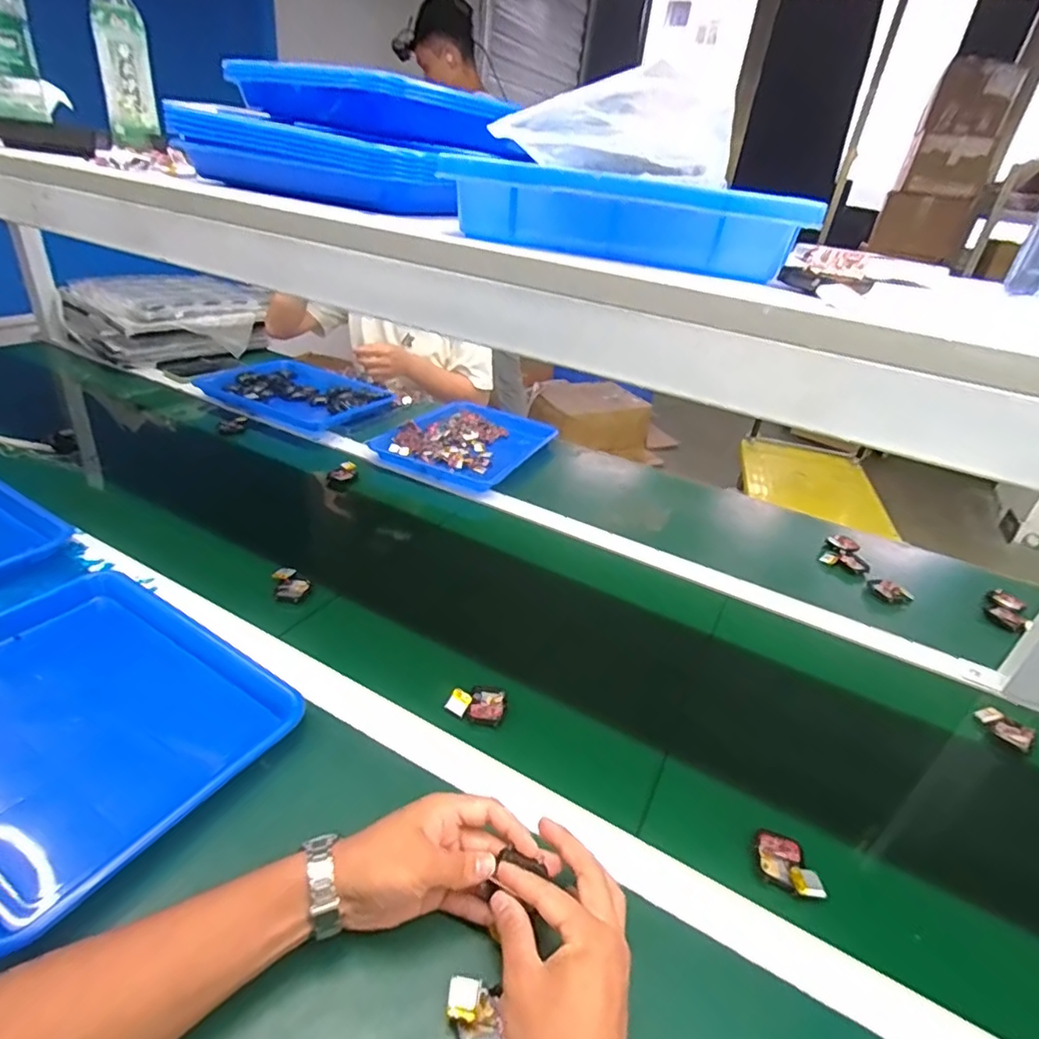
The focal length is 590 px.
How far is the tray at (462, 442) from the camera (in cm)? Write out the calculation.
Opposite edges: (367, 444), (557, 431)
Actual size: about 35.9 cm
Size in the image = sqrt((557 - 367)^2 + (444 - 431)^2) = 190 px
Depth = focal length * actual size / size in the image = 590 * 35.9 / 190 = 111.5 cm
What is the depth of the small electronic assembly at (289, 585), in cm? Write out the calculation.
Opposite edges: (273, 585), (312, 585)
Actual size: about 4.6 cm
Size in the image = 312 - 273 = 39 px
Depth = focal length * actual size / size in the image = 590 * 4.6 / 39 = 69.6 cm
